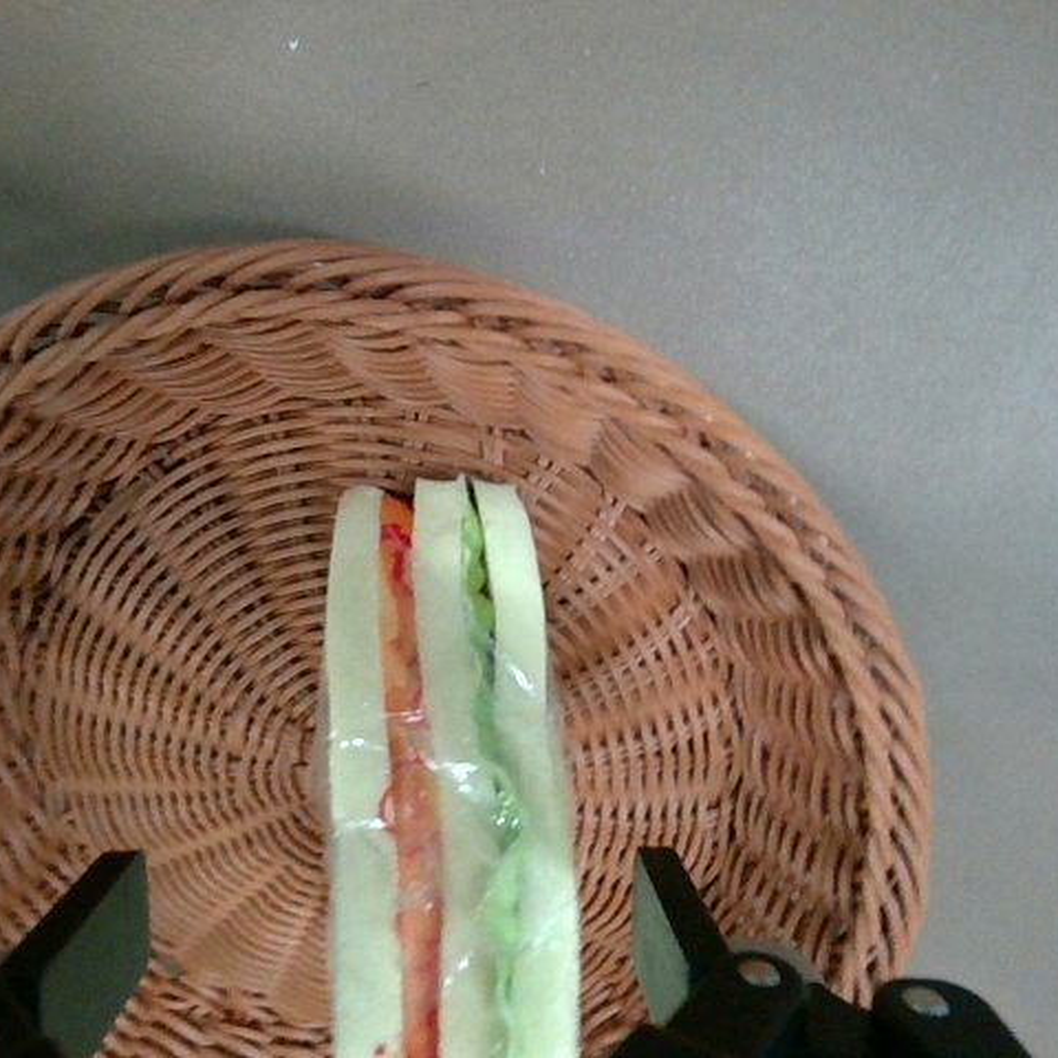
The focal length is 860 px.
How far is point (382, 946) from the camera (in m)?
0.16
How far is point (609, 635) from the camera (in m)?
0.23
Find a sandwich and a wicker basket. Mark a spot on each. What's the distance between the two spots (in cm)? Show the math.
Sandwich: at (452, 942), depth ≈ 15.7 cm
Wicker basket: at (60, 589), depth ≈ 24.7 cm
Offset in the image plane ≈ 13.4 cm
Depth offset = 24.7 - 15.7 = 9.0 cm
Straight-line distance = √(offset in the image plane² + depth offset²) = √(13.4² + 9.0²) = 16.1 cm
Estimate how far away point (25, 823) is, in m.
0.27
